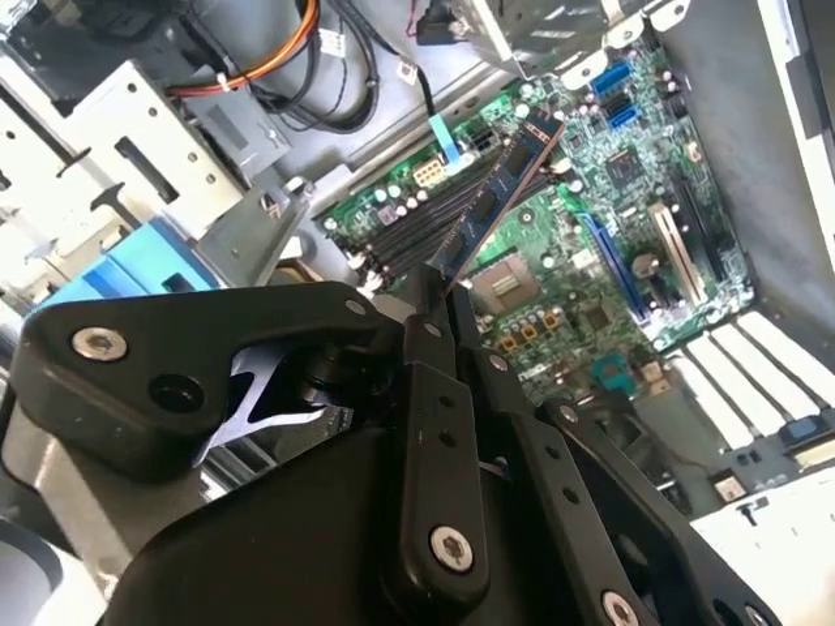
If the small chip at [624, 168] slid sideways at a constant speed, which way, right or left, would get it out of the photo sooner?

Right

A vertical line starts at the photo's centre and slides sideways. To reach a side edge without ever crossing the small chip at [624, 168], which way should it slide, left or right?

Left

